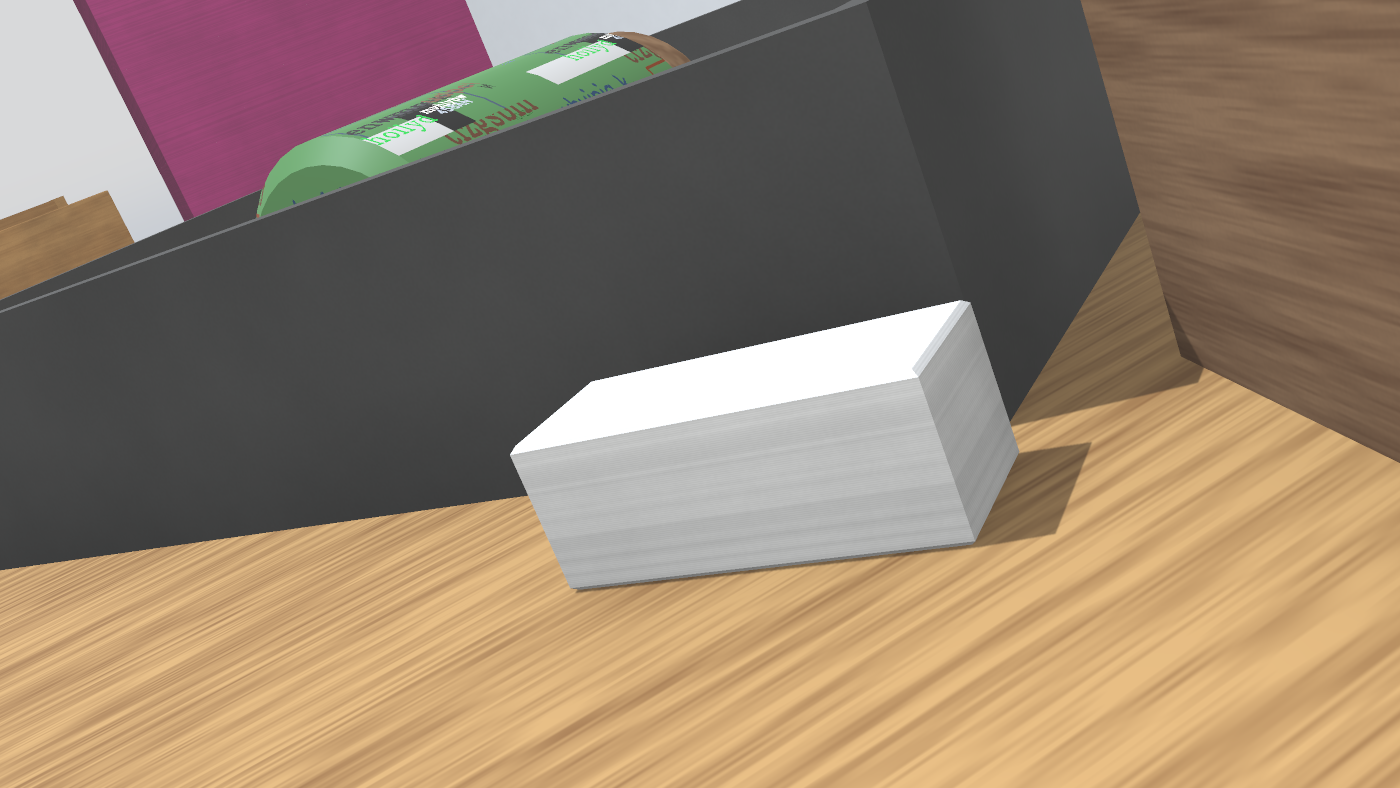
Question: How far is the block located at (x=776, y=454) from me, looking through this camera?
Answer: Roughly 0.196 m from the viewpoint.

Question: Give the depth of point (x=1334, y=427) relative to the camera.
Answer: I'd estimate 0.180 m.

Question: I'd like the distance from the camera to point (x=330, y=426).
Answer: Estimated at 0.308 m.

Question: Can you measure the block located at (x=776, y=454) to point (x=330, y=426)?
Answer: It's about 0.149 m.

Question: From where the camera stands, is point (x=1277, y=156) or point (x=625, y=482) closer?
Answer: Point (x=1277, y=156), it seems.

Question: Estimate the camera's range to point (x=359, y=311).
Answer: 0.286 m, roughly.

Question: What distance is point (x=515, y=157) from the camera at?
Answer: Roughly 0.248 m from the viewpoint.

Question: I'm wondering how far point (x=515, y=157) is from point (x=359, y=311).
Answer: It comes to 0.061 m.

